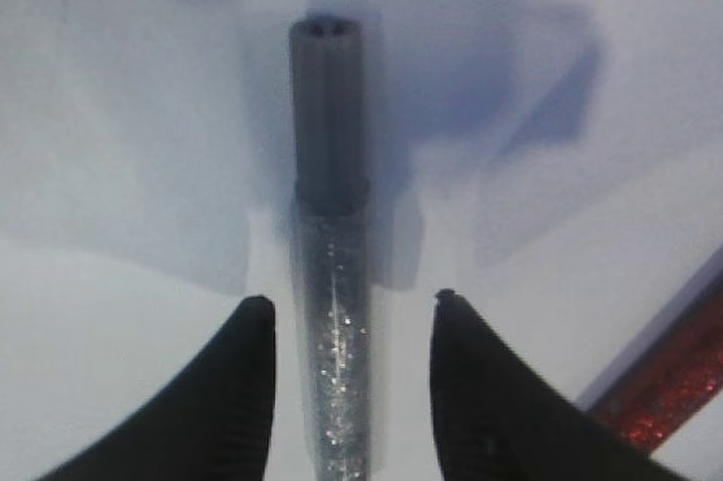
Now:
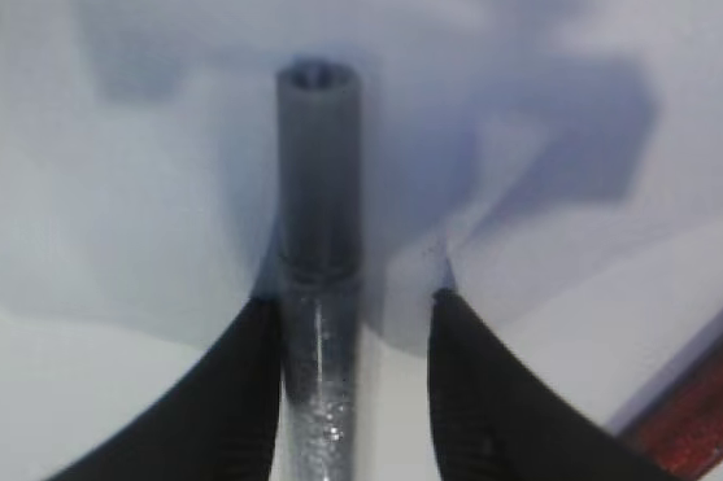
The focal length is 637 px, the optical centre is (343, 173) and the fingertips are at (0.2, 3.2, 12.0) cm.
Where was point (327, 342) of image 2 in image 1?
[337, 273]
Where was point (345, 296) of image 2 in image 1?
[353, 231]
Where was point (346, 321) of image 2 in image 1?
[355, 257]
